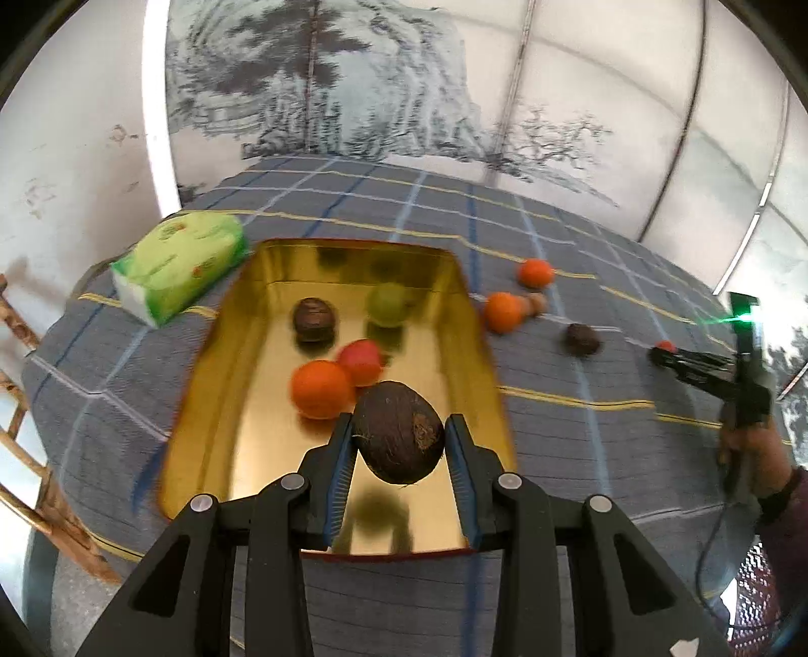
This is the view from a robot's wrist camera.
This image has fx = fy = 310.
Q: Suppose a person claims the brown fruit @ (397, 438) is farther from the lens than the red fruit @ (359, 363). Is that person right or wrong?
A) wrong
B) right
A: A) wrong
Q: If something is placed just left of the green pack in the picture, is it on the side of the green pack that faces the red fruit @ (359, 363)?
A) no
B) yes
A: A) no
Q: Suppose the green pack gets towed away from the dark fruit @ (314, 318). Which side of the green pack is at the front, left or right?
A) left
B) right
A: A) left
